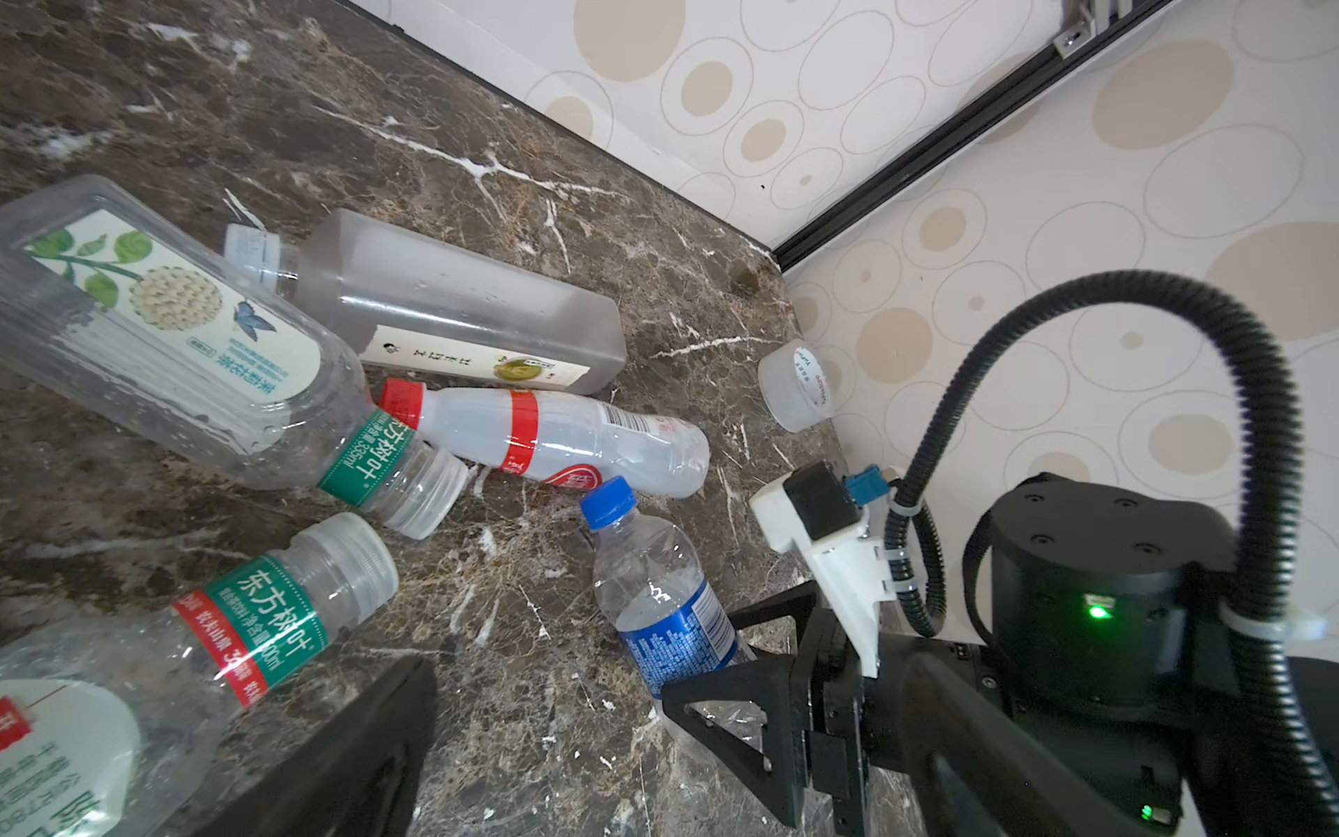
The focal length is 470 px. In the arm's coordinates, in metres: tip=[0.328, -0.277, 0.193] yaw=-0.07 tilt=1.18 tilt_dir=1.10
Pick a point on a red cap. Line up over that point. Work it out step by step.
Red cap: at (402, 396)
Where the gripper would land: (372, 714)
Offset right in the picture ~ -0.033 m, after correcting for the viewing angle (in raw pixels, the point is right of the landing spot)
Offset up in the picture ~ 0.127 m
Picture right, in the arm's axes = (cos(yaw), sin(yaw)) = (cos(-0.07), sin(-0.07)) = (0.998, -0.070)
Picture up, in the arm's axes = (-sin(yaw), cos(yaw)) = (0.070, 0.998)
Move = offset right * picture right + offset up * picture up = -0.033 * (0.998, -0.070) + 0.127 * (0.070, 0.998) = (-0.024, 0.129) m
New position = tip + move = (0.328, -0.277) + (-0.024, 0.129) = (0.304, -0.148) m
Distance to move = sqrt((-0.024)**2 + 0.129**2) = 0.131 m
Already lined up (within 0.02 m)? 0.131 >= 0.02, so no
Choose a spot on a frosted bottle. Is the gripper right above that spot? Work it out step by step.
Frosted bottle: at (425, 306)
Where the gripper would land: (372, 714)
Offset right in the picture ~ -0.039 m, after correcting for the viewing angle (in raw pixels, the point is right of the landing spot)
Offset up in the picture ~ 0.162 m
Picture right, in the arm's axes = (cos(yaw), sin(yaw)) = (cos(-0.07), sin(-0.07)) = (0.998, -0.070)
Picture up, in the arm's axes = (-sin(yaw), cos(yaw)) = (0.070, 0.998)
Move = offset right * picture right + offset up * picture up = -0.039 * (0.998, -0.070) + 0.162 * (0.070, 0.998) = (-0.028, 0.164) m
New position = tip + move = (0.328, -0.277) + (-0.028, 0.164) = (0.300, -0.113) m
Distance to move = sqrt((-0.028)**2 + 0.164**2) = 0.166 m
Lined up (within 0.02 m)? 0.166 >= 0.02, so no
